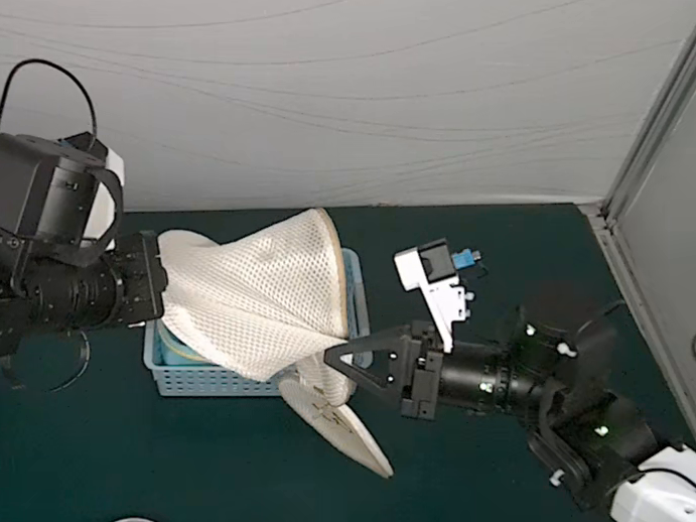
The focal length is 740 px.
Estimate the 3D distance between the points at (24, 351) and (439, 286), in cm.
35.9
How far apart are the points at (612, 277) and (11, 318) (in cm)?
102.8
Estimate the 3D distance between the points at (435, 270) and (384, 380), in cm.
11.4
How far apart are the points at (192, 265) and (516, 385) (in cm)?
29.2
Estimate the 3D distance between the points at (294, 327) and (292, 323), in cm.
0.3
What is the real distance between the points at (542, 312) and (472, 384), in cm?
9.1
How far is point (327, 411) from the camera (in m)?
0.736
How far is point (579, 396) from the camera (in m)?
0.568
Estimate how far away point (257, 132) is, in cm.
114.4
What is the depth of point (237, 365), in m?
0.628
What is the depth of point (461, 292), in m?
0.636
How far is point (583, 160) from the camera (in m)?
1.201
